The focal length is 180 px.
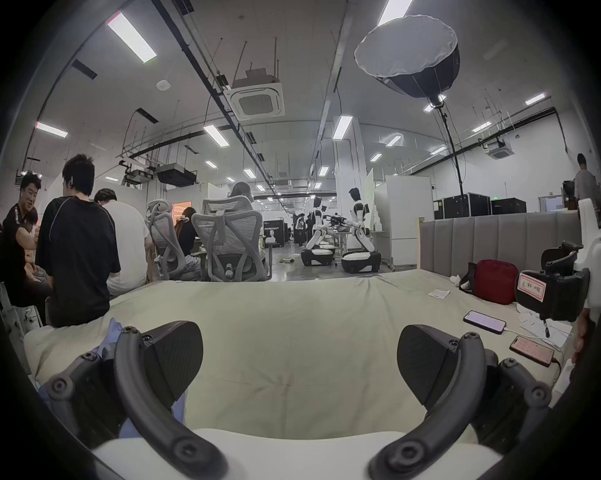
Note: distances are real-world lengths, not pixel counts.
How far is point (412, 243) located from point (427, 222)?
232.5 cm

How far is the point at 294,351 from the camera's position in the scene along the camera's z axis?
1.324 feet

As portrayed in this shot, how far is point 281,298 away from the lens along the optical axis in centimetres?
80.2

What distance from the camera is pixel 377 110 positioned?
4.765m

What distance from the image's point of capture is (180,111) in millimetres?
3772

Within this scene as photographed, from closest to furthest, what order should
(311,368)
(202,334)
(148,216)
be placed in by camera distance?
(311,368)
(202,334)
(148,216)

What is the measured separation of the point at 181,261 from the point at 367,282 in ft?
5.032

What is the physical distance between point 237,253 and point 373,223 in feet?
10.320

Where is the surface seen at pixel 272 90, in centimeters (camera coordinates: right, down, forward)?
(-48.4, -257.7, 231.6)

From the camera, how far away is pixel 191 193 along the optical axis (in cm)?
606.8

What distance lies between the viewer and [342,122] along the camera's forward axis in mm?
3662

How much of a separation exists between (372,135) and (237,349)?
7767 millimetres

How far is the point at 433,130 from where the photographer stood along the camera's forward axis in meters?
5.123

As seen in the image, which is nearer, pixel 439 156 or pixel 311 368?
pixel 311 368

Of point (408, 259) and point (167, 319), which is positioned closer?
point (167, 319)

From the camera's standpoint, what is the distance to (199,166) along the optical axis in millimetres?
6323

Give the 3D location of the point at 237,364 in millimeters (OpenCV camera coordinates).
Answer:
(-152, 297, 341)

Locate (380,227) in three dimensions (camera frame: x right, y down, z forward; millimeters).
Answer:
(1666, -281, 3491)

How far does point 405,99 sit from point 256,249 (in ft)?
21.143

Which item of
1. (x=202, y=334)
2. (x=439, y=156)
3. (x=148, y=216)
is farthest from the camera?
(x=439, y=156)

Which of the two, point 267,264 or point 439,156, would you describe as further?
point 439,156

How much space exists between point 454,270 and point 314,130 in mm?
6678

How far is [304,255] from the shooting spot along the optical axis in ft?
12.764
